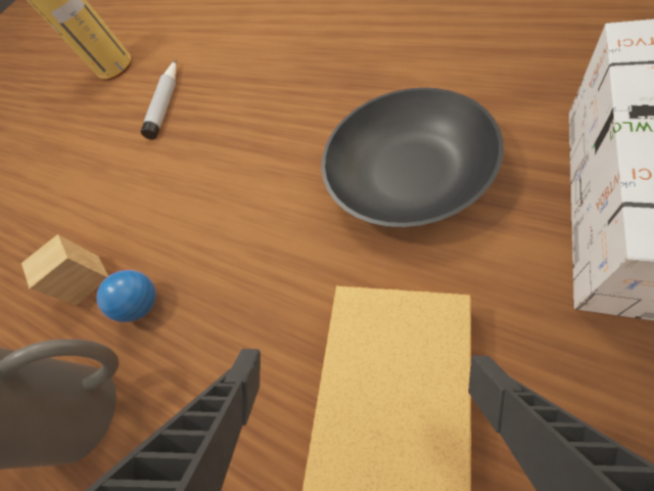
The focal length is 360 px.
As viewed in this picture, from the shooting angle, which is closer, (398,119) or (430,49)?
(398,119)

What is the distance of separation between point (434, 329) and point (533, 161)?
0.514 ft

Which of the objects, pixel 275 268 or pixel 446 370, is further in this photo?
pixel 275 268

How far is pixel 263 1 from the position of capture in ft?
1.59

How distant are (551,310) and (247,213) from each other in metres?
0.24

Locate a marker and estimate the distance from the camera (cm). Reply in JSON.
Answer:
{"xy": [159, 103], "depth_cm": 41.1}

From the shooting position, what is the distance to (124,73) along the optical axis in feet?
1.62

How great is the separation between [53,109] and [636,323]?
0.67 m

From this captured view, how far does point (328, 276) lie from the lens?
26.9 centimetres

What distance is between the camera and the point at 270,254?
29.2 cm

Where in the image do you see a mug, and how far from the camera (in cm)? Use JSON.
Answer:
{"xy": [54, 402], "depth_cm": 22.3}

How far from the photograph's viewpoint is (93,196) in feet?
1.27

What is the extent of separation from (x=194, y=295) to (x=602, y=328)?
11.05 inches

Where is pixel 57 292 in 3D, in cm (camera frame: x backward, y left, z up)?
(-30.1, 22.6, -3.9)

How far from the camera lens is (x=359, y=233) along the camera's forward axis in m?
0.28

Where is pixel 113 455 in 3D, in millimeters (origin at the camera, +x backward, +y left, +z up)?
(-249, 148, -146)

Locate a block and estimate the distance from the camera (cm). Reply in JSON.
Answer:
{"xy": [64, 271], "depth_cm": 29.5}

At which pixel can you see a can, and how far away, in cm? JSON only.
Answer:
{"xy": [86, 35], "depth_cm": 44.2}

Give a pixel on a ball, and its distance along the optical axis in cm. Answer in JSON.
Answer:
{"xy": [126, 296], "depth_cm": 26.6}

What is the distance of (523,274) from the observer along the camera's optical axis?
0.762ft

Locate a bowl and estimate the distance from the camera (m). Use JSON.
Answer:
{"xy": [412, 157], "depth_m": 0.294}

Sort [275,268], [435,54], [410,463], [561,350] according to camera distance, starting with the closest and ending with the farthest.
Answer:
[410,463]
[561,350]
[275,268]
[435,54]

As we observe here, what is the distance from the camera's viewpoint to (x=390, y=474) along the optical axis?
18.2cm
